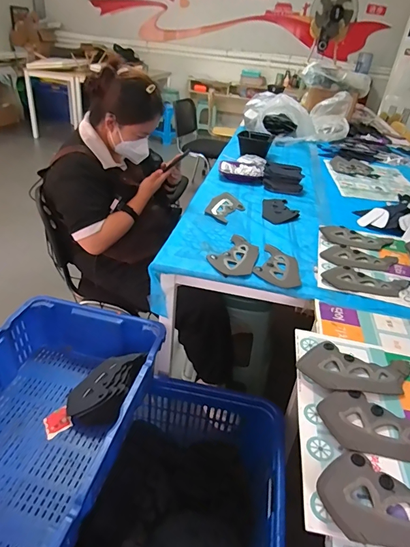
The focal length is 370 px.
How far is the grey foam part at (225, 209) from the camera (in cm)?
133.1
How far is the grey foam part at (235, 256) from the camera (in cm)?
103.0
